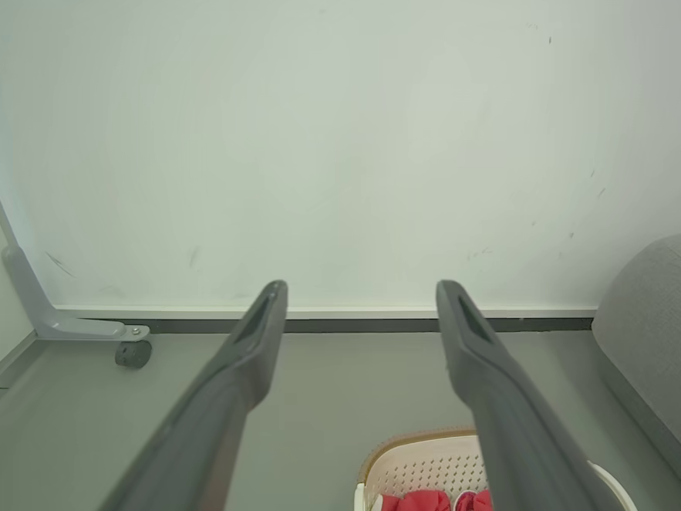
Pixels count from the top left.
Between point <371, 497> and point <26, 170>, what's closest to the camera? point <371, 497>
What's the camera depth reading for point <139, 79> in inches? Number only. 22.9
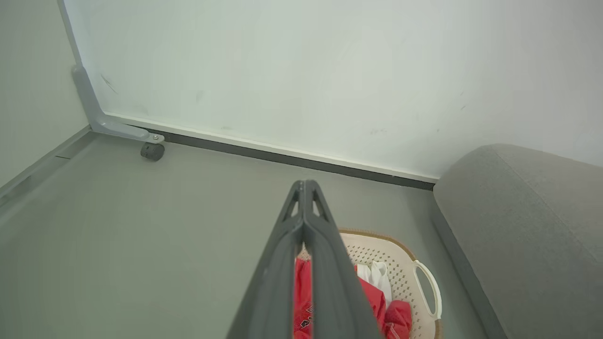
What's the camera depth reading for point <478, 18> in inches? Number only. 20.6
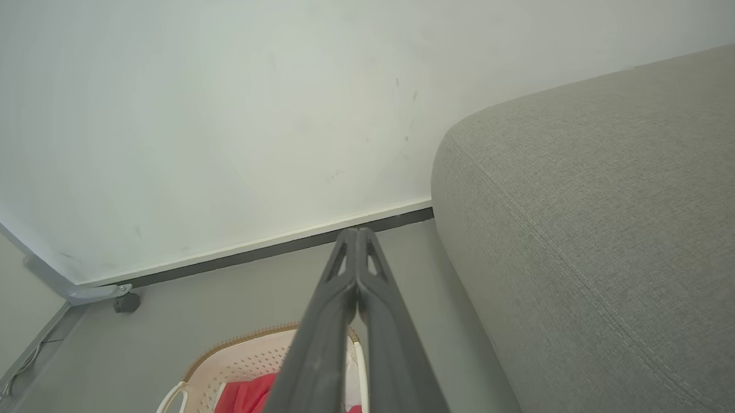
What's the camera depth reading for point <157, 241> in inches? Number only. 30.5
